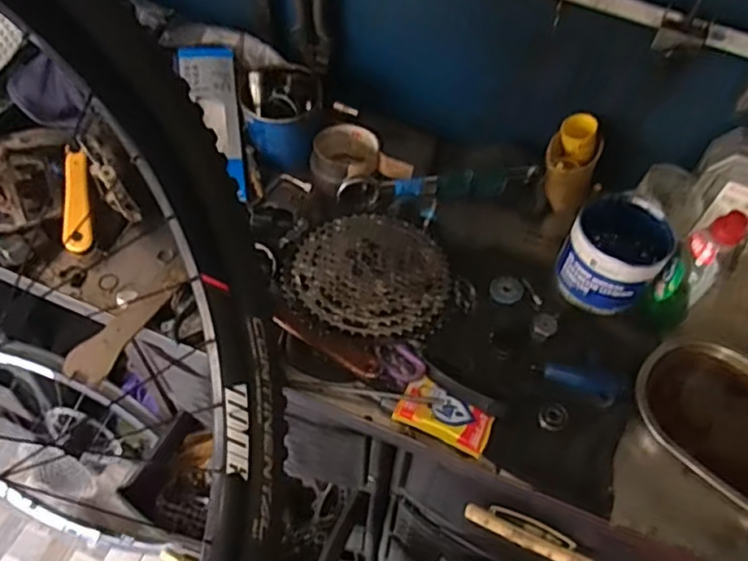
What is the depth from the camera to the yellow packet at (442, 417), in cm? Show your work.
Edges: (401, 395), (490, 436)
Actual span across the line of sight ~ 9.5 cm
Apparent span = sqrt((490 - 401)**2 + (436 - 395)**2) = 98 px
Focal length ~ 640 px
Depth = focal length * actual span / apparent span = 640 * 9.5 / 98 = 62.0 cm
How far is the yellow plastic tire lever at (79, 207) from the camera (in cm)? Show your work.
Edges: (78, 150), (78, 255)
Actual span across the line of sight ~ 12.2 cm
Apparent span = 255 - 150 = 105 px
Depth = focal length * actual span / apparent span = 640 * 12.2 / 105 = 74.4 cm
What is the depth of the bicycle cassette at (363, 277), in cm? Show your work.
Edges: (274, 281), (453, 281)
Actual span across the line of sight ~ 19.7 cm
Apparent span = 453 - 274 = 179 px
Depth = focal length * actual span / apparent span = 640 * 19.7 / 179 = 70.4 cm
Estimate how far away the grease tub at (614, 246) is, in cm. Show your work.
Edges: (641, 195), (583, 310)
Actual span across the line of sight ~ 14.2 cm
Apparent span = sqrt((641 - 583)**2 + (310 - 195)**2) = 129 px
Depth = focal length * actual span / apparent span = 640 * 14.2 / 129 = 70.4 cm
